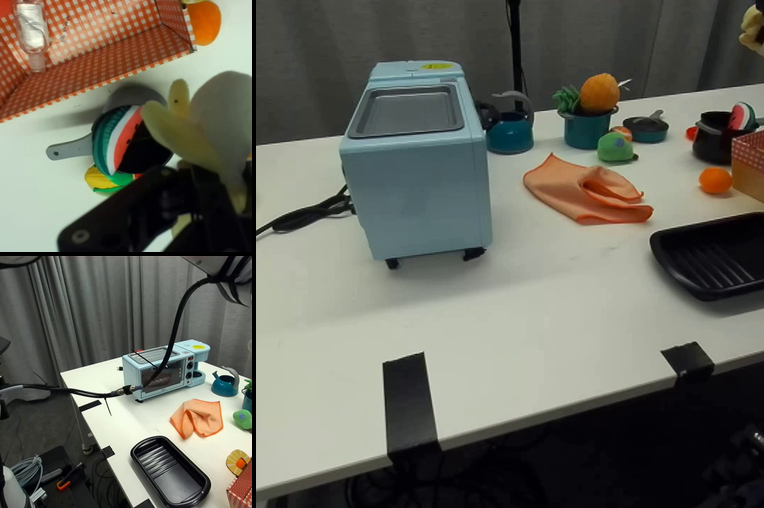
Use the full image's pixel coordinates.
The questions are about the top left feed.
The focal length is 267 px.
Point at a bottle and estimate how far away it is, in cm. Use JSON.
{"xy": [33, 29], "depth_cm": 34.6}
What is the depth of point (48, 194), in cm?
51.3
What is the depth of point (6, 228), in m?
0.55
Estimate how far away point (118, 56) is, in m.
0.34
